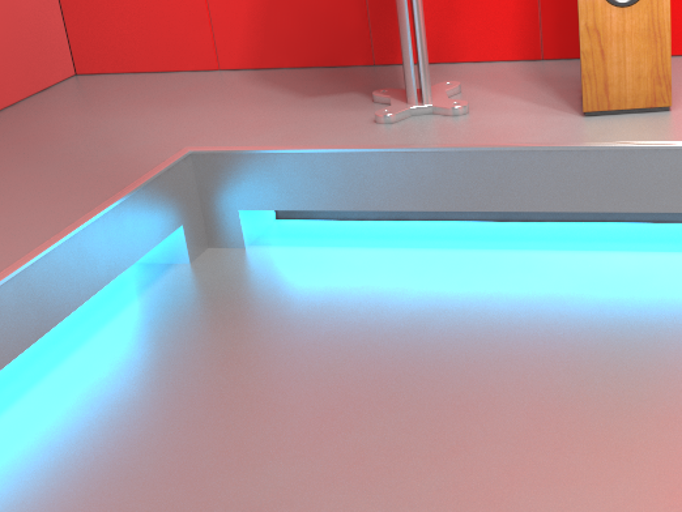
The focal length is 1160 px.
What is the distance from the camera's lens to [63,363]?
239 cm

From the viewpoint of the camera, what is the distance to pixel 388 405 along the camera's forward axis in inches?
80.6

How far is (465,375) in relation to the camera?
6.93ft

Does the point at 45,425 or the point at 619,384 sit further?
the point at 45,425

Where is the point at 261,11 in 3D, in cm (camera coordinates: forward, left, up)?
(347, 23, 72)

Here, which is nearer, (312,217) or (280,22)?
(312,217)

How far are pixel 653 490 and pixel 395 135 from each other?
1250mm

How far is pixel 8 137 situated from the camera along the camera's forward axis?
313 centimetres

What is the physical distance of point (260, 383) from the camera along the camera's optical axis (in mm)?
2195

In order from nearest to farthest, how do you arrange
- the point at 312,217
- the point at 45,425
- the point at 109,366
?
the point at 45,425, the point at 109,366, the point at 312,217

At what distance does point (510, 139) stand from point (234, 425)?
0.95 meters

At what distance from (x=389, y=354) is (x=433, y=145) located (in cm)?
58

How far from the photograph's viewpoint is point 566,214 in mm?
2753

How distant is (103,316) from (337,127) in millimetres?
724

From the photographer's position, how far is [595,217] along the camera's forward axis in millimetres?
2729

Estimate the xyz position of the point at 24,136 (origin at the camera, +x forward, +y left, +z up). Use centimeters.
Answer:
(312, 82, 31)

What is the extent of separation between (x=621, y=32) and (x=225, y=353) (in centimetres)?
113

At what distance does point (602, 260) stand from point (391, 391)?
2.24 feet

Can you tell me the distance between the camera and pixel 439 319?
2347 millimetres

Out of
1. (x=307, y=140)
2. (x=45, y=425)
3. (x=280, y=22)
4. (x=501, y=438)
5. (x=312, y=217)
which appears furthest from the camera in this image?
(x=280, y=22)

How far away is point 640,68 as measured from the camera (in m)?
2.60

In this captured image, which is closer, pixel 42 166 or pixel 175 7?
pixel 42 166

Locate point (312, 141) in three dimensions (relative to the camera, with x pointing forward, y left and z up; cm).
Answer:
(275, 6, 27)
